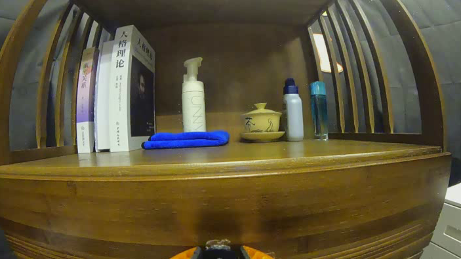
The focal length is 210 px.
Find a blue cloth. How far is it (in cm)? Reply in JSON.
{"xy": [191, 139], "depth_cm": 34.8}
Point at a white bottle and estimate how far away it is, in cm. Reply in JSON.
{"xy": [191, 86], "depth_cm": 38.2}
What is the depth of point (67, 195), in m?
0.143
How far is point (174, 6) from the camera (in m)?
0.352
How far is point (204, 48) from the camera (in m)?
0.462
